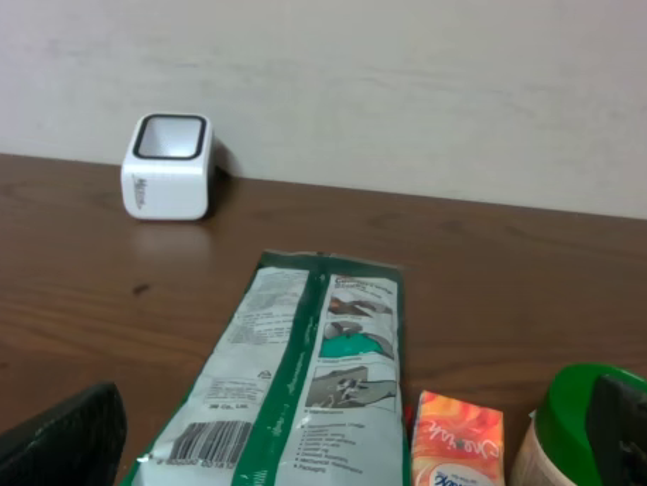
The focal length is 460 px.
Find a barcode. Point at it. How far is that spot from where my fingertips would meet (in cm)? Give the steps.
Where the fingertips would meet: at (346, 420), depth ≈ 9.5 cm
Barcode: at (208, 445), depth ≈ 23.1 cm
Ahead = object depth - fingertip depth = 23.1 - 9.5 = 13.6 cm
Right of the fingertips ≈ -7.0 cm
Down from the fingertips ≈ 6.3 cm
Distance = √(ahead² + right² + down²) = √(13.6² + (-7.0)² + 6.3²) = 16.5 cm
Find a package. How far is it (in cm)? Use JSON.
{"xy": [281, 438], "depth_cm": 23.6}
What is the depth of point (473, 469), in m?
0.241
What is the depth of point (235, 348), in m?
0.318
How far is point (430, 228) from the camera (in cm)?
54.1
